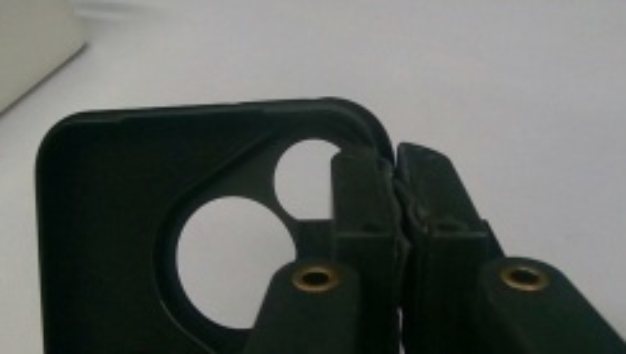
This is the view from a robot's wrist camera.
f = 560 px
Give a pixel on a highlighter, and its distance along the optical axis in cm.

Highlighter not visible.

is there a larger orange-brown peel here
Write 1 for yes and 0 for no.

0

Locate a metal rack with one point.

No metal rack visible.

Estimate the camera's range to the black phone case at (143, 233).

12.7 centimetres.

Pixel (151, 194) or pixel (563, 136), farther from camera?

Pixel (563, 136).

